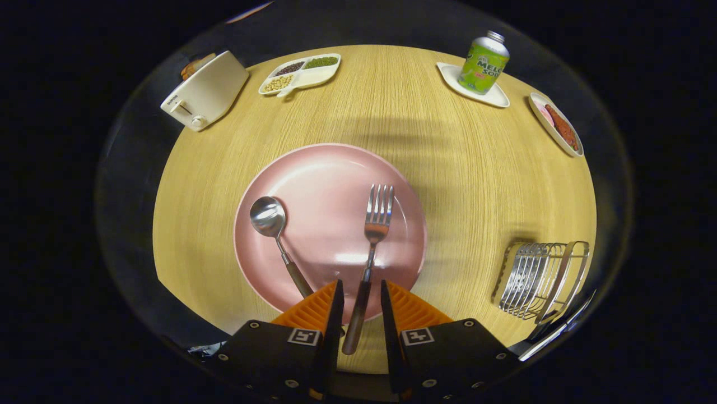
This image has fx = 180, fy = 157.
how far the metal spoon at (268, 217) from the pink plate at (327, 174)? 8.6 cm
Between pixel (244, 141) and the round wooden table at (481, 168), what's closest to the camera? The round wooden table at (481, 168)
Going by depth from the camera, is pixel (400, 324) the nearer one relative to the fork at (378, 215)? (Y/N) Y
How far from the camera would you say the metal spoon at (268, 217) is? 18.1 cm
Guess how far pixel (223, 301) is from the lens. 19.1 cm
